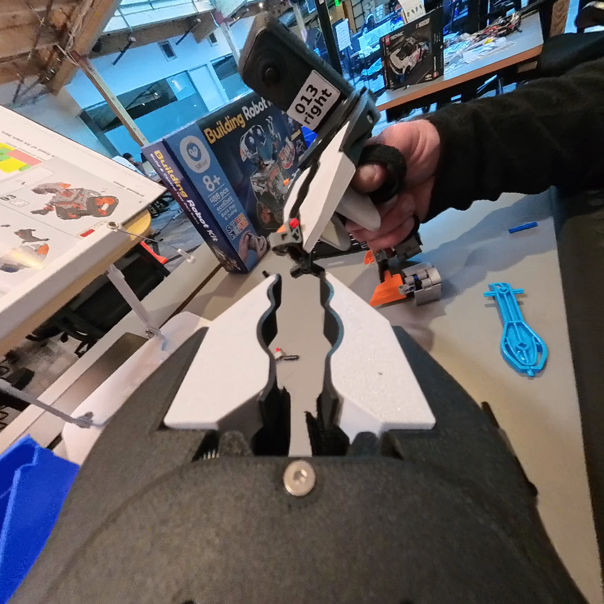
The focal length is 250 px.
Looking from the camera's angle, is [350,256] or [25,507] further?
[350,256]

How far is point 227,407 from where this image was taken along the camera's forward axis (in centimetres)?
6.6

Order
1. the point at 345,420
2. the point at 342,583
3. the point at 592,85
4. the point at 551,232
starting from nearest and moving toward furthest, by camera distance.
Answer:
the point at 342,583 < the point at 345,420 < the point at 592,85 < the point at 551,232

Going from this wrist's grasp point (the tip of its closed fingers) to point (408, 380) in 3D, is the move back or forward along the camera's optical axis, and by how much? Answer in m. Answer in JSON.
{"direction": "back", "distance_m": 0.078}

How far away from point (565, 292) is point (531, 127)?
0.141 metres

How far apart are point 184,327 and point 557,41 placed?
284.2 centimetres

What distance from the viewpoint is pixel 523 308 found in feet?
0.721

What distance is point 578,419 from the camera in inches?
6.21

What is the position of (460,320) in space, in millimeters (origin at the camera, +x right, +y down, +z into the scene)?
(147, 17, 234)

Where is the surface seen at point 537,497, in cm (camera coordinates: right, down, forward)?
(13.2, 11.0, 14.2)

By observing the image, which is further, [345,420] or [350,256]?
[350,256]

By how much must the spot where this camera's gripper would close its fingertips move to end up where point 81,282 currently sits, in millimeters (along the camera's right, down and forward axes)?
(-230, -5, 112)

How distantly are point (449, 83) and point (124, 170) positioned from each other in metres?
1.664

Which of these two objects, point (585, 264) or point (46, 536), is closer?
point (46, 536)

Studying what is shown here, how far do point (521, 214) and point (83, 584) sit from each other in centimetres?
41.7

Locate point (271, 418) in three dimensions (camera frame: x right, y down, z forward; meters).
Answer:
(-0.028, 0.104, 0.227)

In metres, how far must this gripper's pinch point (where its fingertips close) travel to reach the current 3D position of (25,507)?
0.226

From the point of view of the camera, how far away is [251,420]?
2.74 inches

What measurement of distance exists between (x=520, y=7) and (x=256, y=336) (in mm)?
4439

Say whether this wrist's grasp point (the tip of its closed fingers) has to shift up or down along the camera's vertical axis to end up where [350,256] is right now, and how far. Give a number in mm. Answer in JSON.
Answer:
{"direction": "up", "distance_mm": 52}

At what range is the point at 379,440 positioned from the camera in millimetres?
63

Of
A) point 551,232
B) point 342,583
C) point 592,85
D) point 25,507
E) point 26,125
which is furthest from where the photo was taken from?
point 26,125

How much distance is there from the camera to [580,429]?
6.10 inches

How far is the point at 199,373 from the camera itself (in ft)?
0.247

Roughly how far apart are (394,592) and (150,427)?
0.057 m

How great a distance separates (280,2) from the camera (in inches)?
181.80

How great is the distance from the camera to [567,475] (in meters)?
0.144
